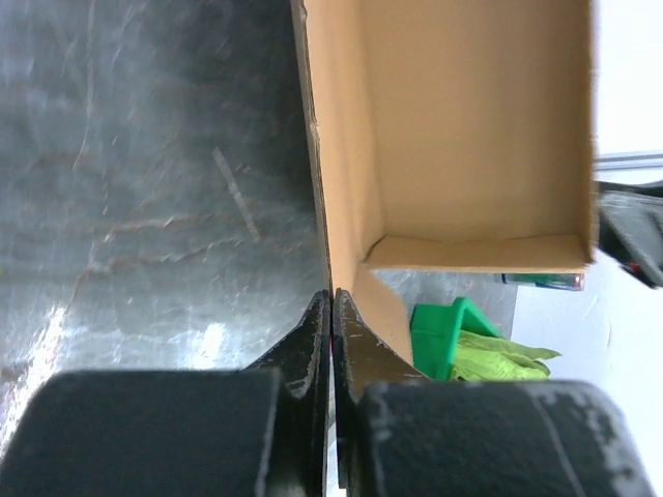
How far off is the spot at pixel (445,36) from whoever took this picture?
0.287 m
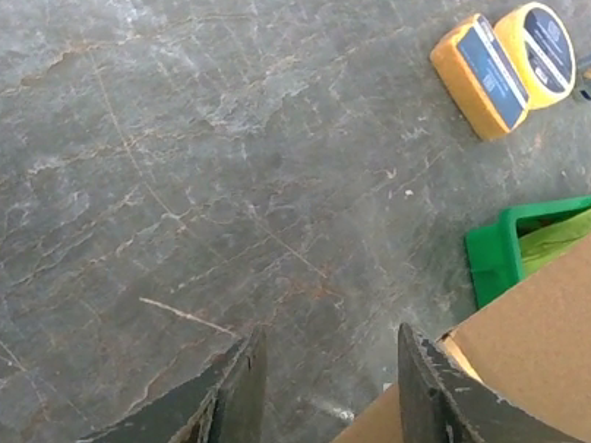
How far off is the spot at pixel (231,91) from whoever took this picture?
0.423 m
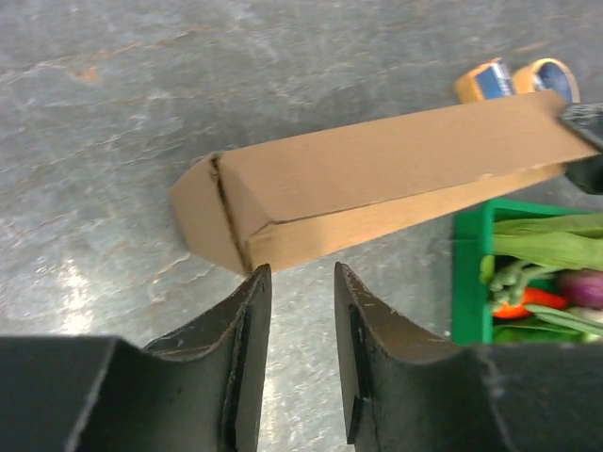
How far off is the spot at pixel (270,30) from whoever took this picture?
0.377 m
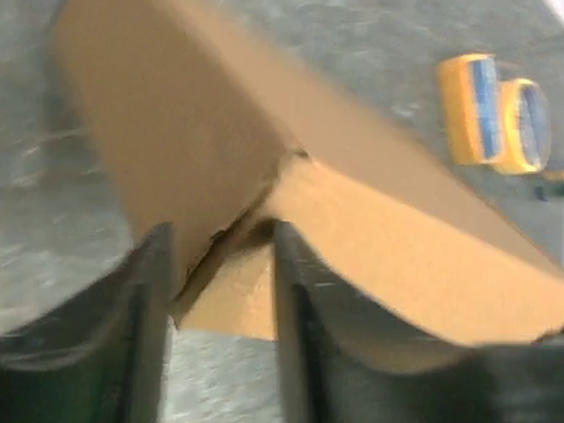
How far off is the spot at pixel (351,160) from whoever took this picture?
0.182 m
